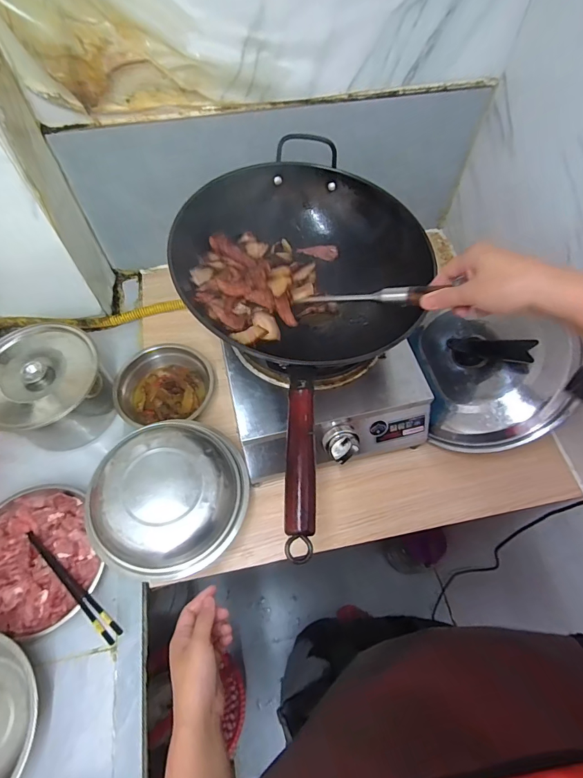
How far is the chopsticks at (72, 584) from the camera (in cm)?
55.6
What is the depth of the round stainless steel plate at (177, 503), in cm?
56.9
